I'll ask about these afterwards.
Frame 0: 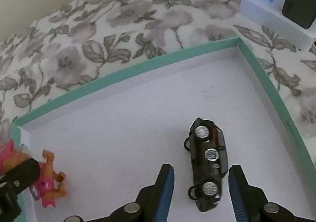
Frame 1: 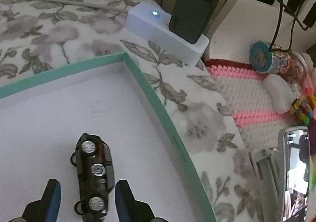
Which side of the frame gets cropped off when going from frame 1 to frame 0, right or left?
right

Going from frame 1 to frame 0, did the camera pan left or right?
left

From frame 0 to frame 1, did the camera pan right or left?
right

